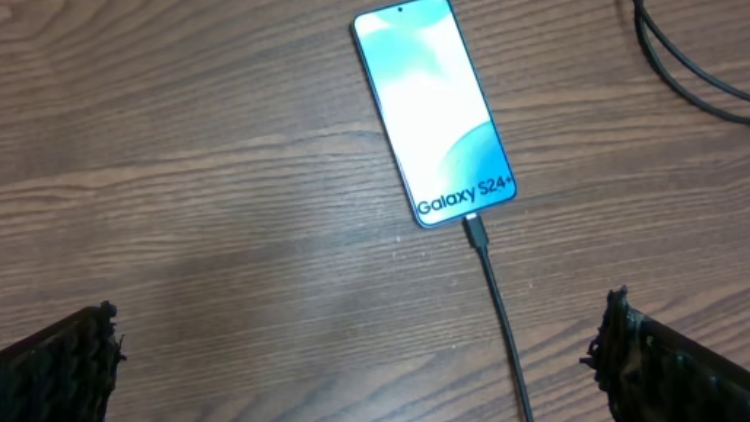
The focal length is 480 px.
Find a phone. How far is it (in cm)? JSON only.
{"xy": [453, 164], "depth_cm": 32.7}
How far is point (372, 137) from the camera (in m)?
0.332
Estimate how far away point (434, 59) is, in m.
0.336
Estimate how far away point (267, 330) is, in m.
0.308
